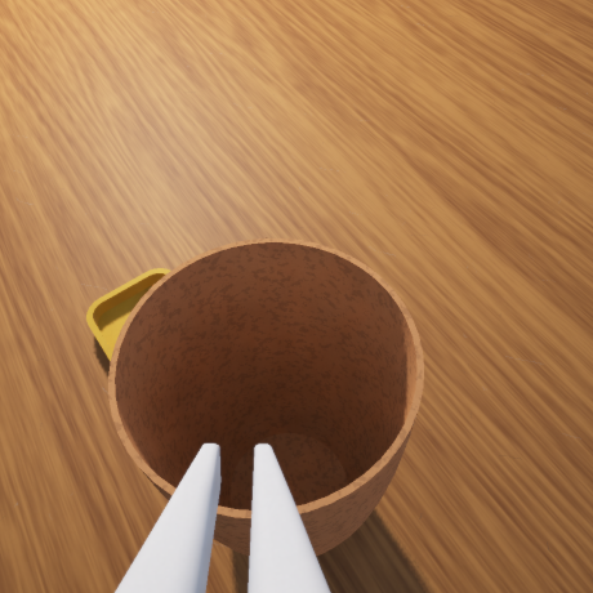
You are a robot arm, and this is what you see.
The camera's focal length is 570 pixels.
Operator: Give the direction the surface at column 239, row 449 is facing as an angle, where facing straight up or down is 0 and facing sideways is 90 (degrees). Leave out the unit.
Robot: 73
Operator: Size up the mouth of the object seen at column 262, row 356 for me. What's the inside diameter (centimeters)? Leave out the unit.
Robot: 9.4
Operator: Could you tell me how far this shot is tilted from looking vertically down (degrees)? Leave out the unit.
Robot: 36
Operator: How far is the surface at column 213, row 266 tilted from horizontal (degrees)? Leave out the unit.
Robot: 90
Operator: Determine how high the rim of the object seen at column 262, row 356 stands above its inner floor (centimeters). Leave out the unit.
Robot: 13.5
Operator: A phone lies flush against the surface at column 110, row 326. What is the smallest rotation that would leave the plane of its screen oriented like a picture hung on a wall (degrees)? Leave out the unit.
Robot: 90
